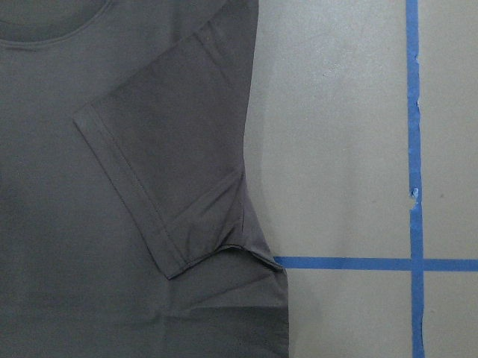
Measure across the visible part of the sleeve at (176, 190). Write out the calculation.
True size ≈ 19.8 cm
Opposite edges: (164, 52), (184, 270)
Size in the image = sqrt((184 - 164)^2 + (270 - 52)^2) = 219 px
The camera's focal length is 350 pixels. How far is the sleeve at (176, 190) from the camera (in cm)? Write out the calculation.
Distance from the camera = focal length * true size / size in the image = 350 * 19.8 / 219 = 31.6 cm
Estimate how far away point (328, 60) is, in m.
0.30
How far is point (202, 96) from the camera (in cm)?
31.1
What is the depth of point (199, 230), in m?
0.30
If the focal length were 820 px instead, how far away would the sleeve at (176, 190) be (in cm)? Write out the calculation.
Distance from the camera = focal length * true size / size in the image = 820 * 19.8 / 219 = 74.1 cm
